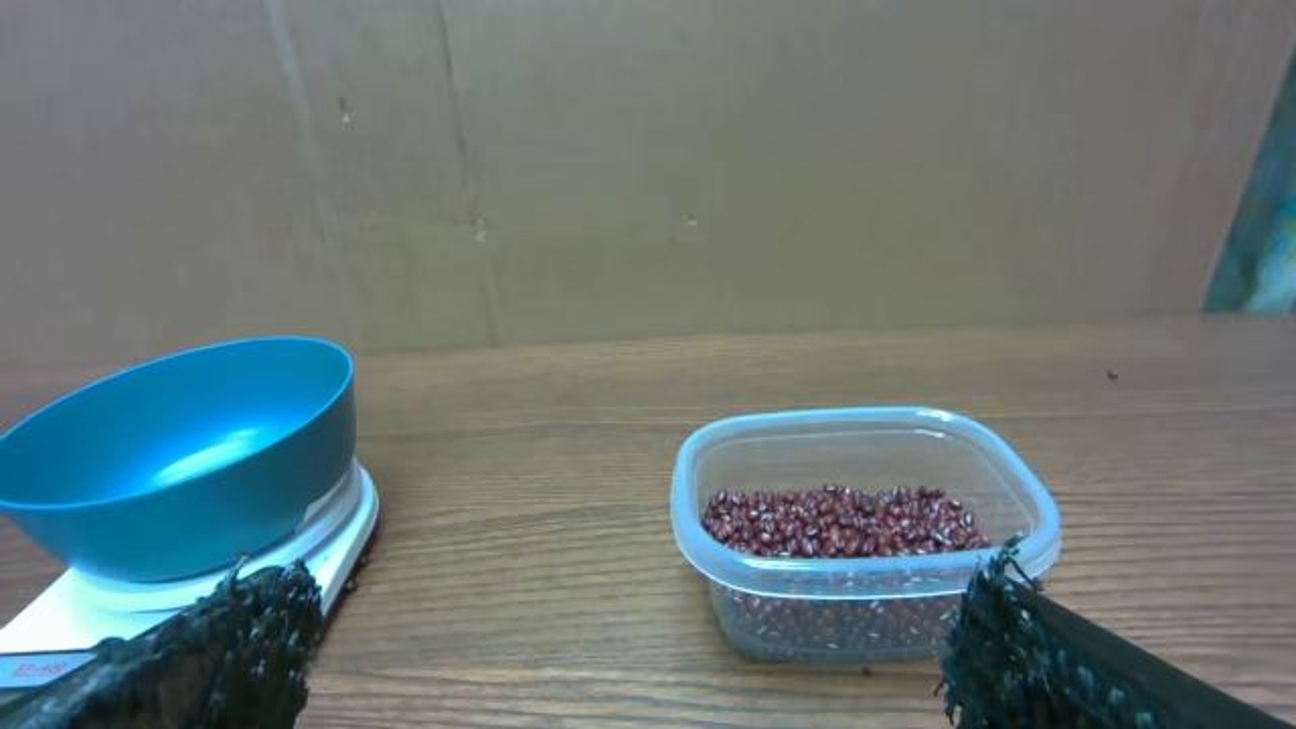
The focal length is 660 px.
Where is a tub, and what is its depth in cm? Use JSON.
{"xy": [871, 456], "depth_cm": 34.8}
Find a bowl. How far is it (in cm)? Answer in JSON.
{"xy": [183, 456], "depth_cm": 39.9}
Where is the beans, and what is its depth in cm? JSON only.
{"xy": [841, 521], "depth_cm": 31.5}
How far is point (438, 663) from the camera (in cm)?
31.0
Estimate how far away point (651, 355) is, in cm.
60.0
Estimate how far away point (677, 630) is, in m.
0.317
